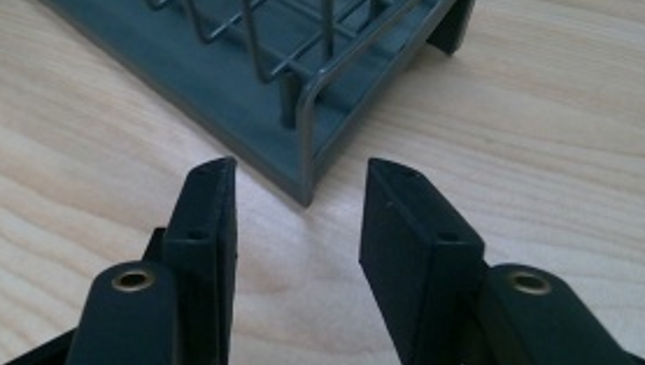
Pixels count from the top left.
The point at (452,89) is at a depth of 20.8 centimeters.
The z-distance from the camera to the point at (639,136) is 19.5 centimeters.
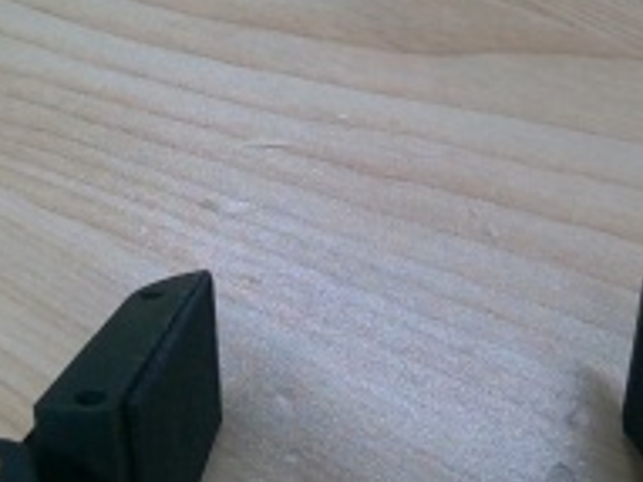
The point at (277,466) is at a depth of 10.1 centimeters.
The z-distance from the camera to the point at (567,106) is 13.7 centimeters.
